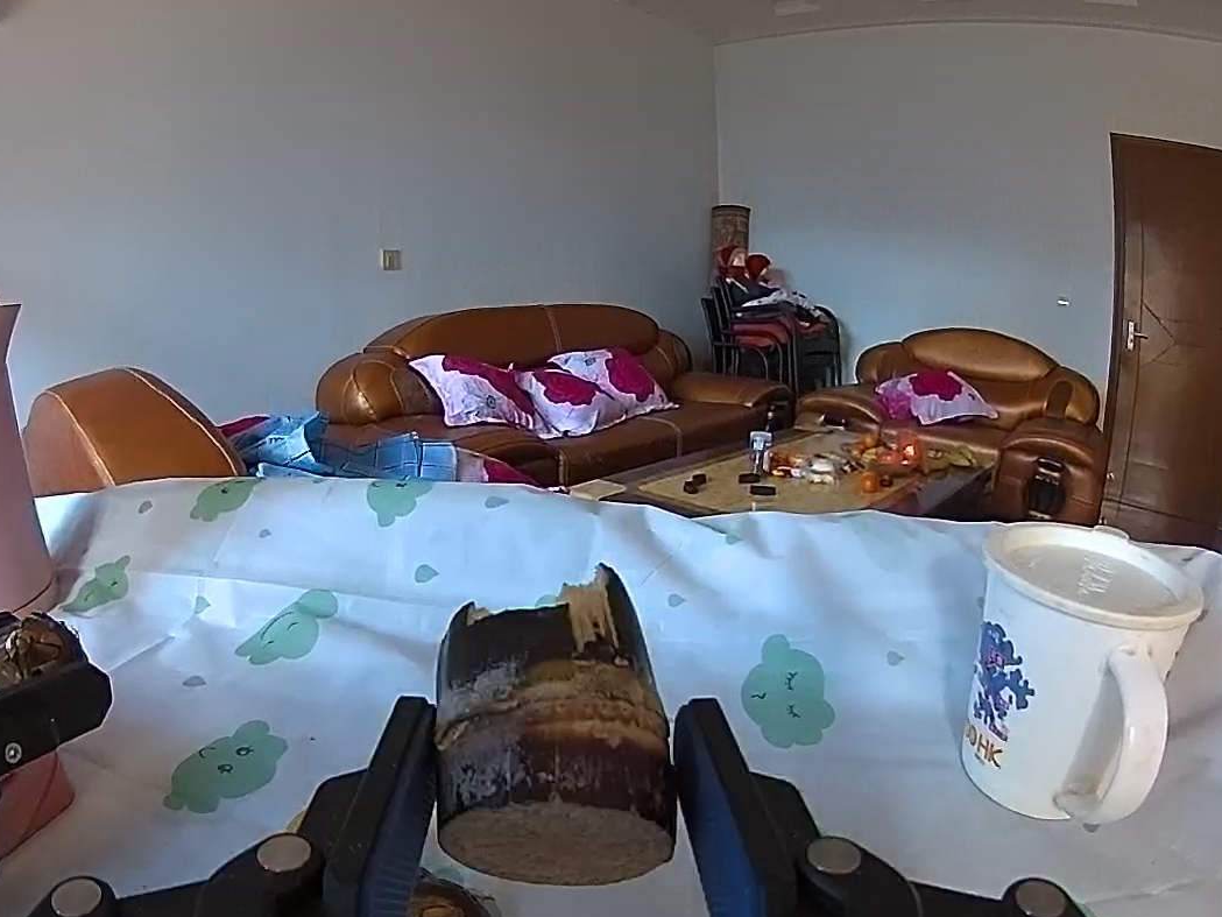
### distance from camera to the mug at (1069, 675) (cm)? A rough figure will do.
20 cm

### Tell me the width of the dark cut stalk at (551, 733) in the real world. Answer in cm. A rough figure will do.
4 cm

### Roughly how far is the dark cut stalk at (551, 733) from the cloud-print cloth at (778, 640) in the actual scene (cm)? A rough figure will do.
26 cm

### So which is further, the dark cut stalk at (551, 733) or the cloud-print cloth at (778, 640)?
the cloud-print cloth

